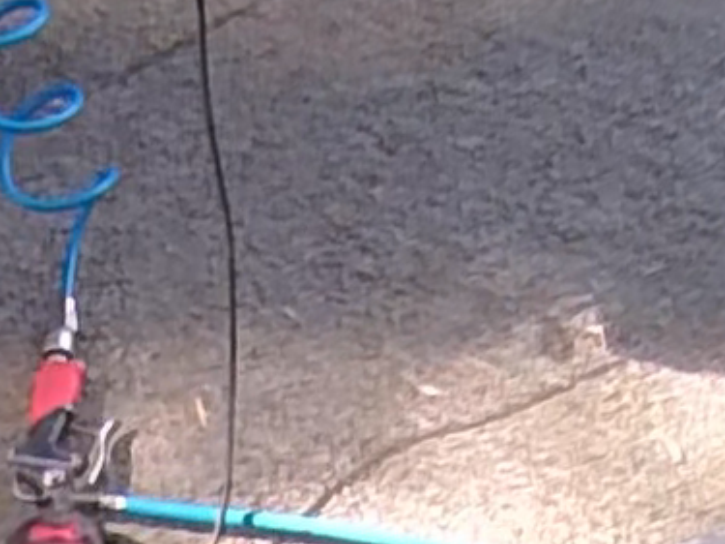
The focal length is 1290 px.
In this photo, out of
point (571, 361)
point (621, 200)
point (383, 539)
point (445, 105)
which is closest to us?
point (383, 539)

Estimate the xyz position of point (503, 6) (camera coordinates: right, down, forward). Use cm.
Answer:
(14.6, -27.4, 134.5)

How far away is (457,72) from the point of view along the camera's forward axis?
4.133 ft

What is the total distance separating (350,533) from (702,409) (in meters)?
0.281

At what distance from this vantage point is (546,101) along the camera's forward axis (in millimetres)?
1225

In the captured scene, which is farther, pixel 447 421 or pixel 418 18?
pixel 418 18

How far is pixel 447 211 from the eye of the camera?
1.121 meters

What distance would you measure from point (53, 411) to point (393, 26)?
58.8 centimetres

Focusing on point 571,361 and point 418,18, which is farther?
point 418,18

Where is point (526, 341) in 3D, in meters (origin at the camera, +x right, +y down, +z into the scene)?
(0.129, 0.055, 1.016)

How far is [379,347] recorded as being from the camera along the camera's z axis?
1.015 metres

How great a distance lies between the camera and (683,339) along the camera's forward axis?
1.013 metres

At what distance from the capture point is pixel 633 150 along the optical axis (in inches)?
46.13

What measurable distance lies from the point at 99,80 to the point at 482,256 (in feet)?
1.443

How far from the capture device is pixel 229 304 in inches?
41.13

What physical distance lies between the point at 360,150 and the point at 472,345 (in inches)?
10.04

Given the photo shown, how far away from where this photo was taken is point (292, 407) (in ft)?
3.183

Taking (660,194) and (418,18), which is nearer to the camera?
(660,194)

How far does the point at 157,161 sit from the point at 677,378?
19.98 inches

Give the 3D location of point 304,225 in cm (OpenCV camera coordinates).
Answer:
(-5.0, -4.0, 111.1)

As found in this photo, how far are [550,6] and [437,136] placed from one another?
23.1 centimetres

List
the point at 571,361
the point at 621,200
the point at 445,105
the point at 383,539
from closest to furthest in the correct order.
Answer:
the point at 383,539, the point at 571,361, the point at 621,200, the point at 445,105

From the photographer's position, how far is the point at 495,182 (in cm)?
114.7
